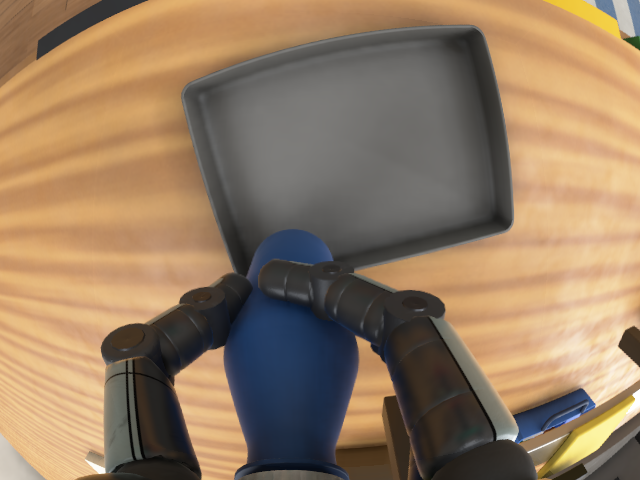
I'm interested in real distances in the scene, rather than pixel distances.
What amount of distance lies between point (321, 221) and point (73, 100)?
272 millimetres

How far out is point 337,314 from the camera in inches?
3.48

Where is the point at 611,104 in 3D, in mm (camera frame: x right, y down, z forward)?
(320, -149, 176)

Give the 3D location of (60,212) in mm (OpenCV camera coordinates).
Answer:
(-279, -30, 223)

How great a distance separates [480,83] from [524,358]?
0.315m

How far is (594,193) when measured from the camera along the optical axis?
21.0 centimetres

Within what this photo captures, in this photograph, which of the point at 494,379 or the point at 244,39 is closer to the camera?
the point at 244,39

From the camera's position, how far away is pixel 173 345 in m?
0.080

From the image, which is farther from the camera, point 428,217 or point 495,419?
point 428,217

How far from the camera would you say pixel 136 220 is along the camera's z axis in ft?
0.740

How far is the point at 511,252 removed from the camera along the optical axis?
0.232m

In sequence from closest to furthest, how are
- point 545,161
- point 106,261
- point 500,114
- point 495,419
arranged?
1. point 495,419
2. point 500,114
3. point 545,161
4. point 106,261

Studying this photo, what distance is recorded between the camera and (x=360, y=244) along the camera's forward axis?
22.8 centimetres

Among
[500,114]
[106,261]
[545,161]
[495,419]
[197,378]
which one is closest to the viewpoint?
[495,419]

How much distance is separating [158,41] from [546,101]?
0.342m

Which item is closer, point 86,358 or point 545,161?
point 545,161

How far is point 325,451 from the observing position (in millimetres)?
64

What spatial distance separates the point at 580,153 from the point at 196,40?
0.365m

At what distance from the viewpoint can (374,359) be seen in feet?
0.886

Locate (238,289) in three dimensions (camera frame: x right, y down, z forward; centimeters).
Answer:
(-3.3, 2.0, 11.4)

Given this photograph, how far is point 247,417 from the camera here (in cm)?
7.4

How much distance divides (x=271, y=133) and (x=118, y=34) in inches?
7.21

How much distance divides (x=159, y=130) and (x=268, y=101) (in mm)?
95
